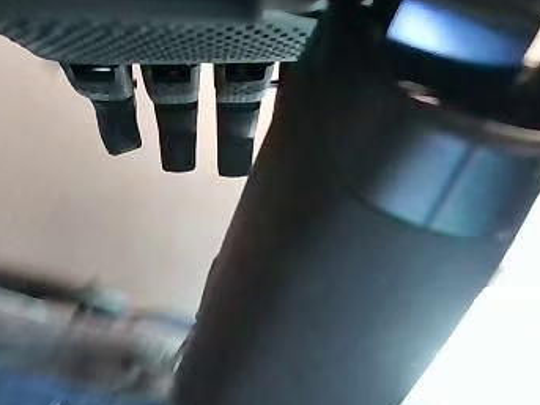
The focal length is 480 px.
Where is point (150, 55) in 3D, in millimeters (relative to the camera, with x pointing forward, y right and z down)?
(86, -22, -26)

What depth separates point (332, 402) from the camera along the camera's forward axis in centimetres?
6.3

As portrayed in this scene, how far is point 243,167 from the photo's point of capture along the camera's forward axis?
0.193 meters

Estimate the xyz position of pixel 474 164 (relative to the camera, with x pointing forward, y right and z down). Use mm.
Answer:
(49, 20, -4)

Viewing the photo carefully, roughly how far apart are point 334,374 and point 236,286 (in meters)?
0.017

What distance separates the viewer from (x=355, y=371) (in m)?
0.061

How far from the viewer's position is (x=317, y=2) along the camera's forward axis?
0.205ft

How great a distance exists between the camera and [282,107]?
60 mm

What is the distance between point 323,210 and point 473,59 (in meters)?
0.022

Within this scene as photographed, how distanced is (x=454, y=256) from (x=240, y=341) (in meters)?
0.027

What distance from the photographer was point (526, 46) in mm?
55

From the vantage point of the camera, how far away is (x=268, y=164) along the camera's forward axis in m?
0.061

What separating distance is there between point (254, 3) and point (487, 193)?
0.034 metres

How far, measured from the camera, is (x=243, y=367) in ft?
0.199

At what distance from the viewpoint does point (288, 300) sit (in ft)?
0.191

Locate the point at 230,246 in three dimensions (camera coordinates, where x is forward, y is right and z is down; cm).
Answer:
(6.5, -0.6, 0.6)
